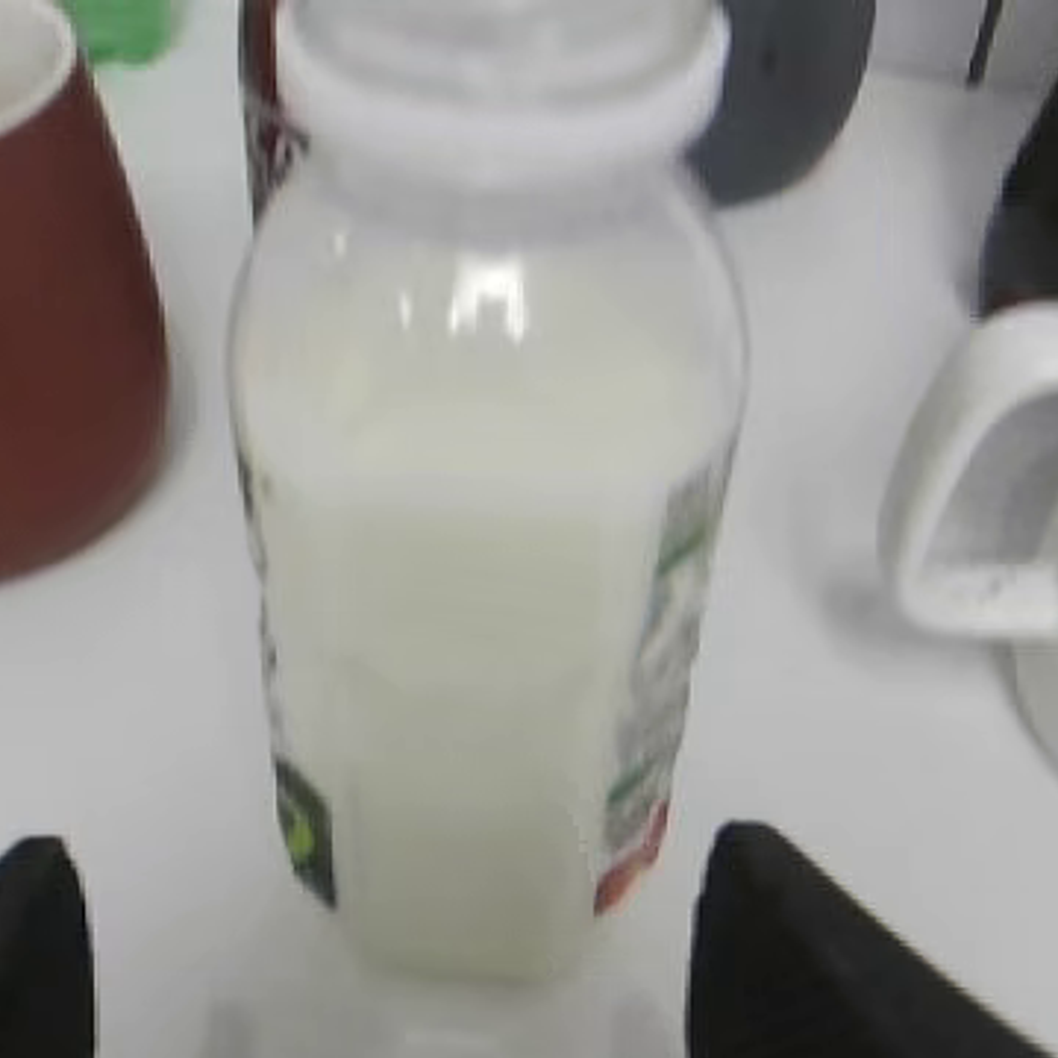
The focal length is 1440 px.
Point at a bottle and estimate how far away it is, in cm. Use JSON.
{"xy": [486, 339], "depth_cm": 12.9}
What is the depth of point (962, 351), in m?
0.196
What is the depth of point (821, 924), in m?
0.101
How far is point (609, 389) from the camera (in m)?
0.133
